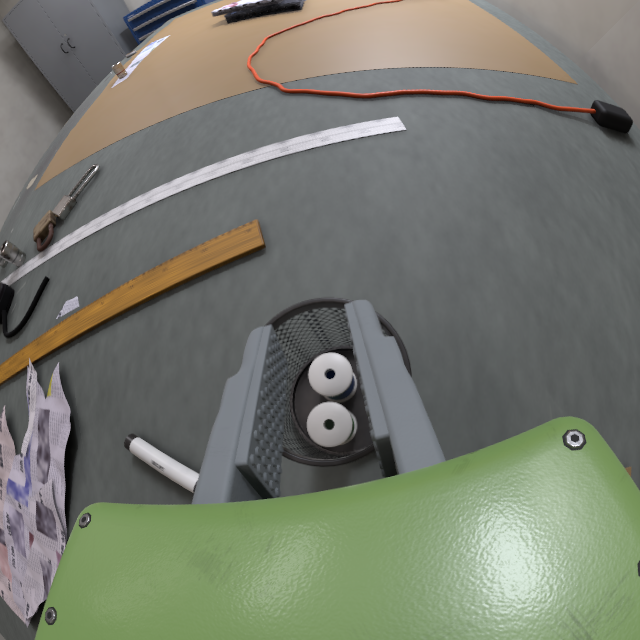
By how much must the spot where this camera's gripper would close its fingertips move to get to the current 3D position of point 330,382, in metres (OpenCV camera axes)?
(0.009, 0.038, 0.048)

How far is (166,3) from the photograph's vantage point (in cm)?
131.5

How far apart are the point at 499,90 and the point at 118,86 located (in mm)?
1086

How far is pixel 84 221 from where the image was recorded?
15.84 inches

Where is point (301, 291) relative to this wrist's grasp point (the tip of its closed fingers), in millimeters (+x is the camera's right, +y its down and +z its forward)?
(-13, -25, 128)

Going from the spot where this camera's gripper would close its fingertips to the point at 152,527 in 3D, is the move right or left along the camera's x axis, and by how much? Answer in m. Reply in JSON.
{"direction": "left", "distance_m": 0.028}

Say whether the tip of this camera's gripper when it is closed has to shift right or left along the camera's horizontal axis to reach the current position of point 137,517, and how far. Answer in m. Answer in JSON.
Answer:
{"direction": "left", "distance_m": 0.033}

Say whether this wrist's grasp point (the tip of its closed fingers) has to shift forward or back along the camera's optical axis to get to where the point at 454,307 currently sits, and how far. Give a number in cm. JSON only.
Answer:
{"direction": "forward", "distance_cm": 9.7}

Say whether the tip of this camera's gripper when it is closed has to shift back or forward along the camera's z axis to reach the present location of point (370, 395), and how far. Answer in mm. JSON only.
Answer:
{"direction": "back", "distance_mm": 68}

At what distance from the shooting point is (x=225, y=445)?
0.075m

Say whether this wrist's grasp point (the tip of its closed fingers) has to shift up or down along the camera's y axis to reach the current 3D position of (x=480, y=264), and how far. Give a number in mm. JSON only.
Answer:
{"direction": "up", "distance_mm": 49}

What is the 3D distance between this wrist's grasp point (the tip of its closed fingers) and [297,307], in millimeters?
17

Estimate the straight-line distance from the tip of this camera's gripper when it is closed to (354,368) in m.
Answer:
0.104

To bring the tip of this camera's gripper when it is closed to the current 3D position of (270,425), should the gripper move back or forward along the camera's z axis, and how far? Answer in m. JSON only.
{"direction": "back", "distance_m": 0.052}

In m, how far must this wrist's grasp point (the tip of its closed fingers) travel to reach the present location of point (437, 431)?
0.138

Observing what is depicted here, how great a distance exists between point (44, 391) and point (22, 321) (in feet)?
0.496

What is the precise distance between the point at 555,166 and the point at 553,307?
19.7cm

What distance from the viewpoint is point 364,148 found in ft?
1.075

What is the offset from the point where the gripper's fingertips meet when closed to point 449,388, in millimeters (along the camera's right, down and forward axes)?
(100, 51, 76)

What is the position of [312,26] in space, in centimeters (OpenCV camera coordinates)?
(-1.8, -72.1, 54.2)
